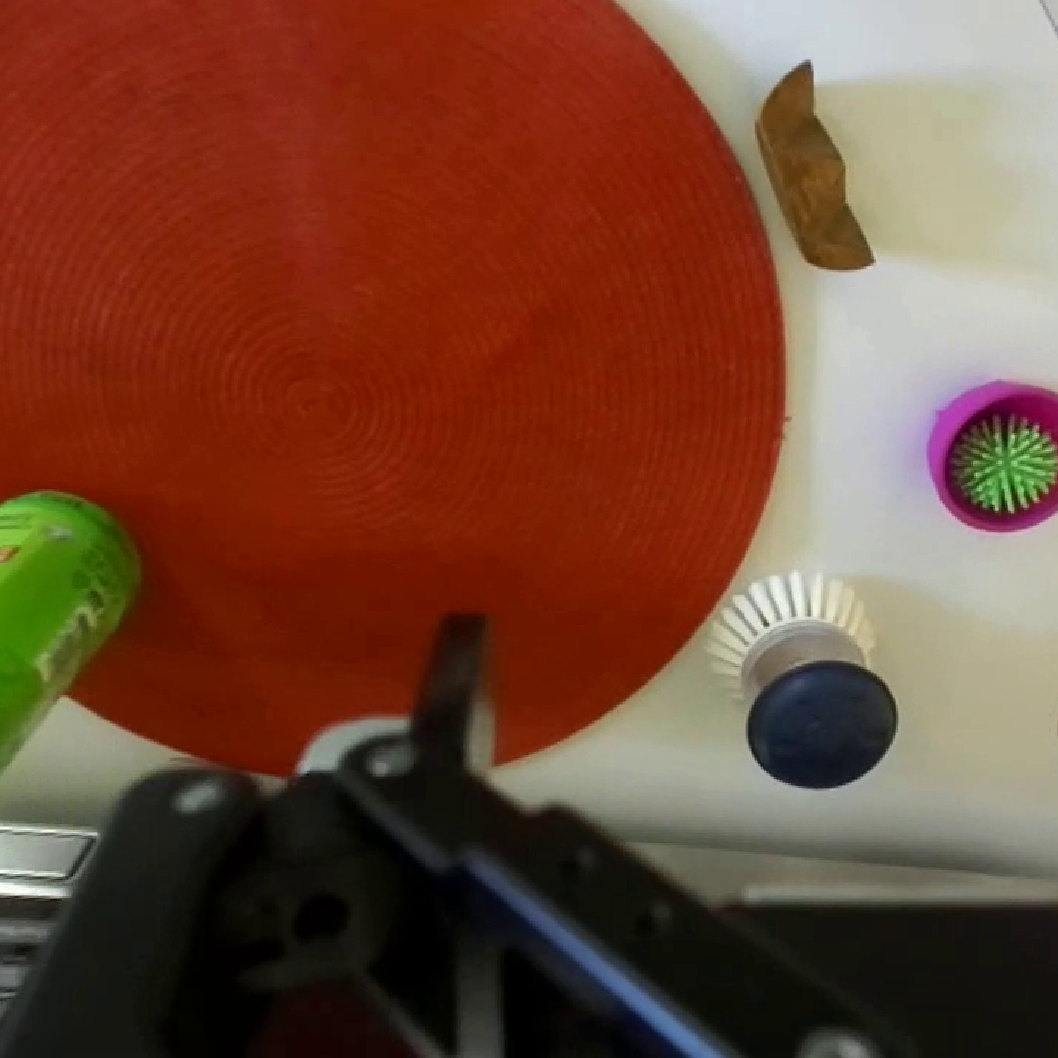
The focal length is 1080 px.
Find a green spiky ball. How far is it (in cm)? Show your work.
Location: (1007, 457)
Endpoints: (966, 500), (1040, 426)
Apparent size = √((1040 - 966)² + (500 - 426)²) = 105 px
Actual size ≈ 4.0 cm
Depth = focal length · actual size / apparent size = 1080 · 4.0 / 105 = 41.1 cm
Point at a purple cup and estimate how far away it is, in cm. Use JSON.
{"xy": [999, 398], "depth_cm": 43.2}
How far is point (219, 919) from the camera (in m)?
0.10
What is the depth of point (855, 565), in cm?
47.7
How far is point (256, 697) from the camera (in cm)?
49.2
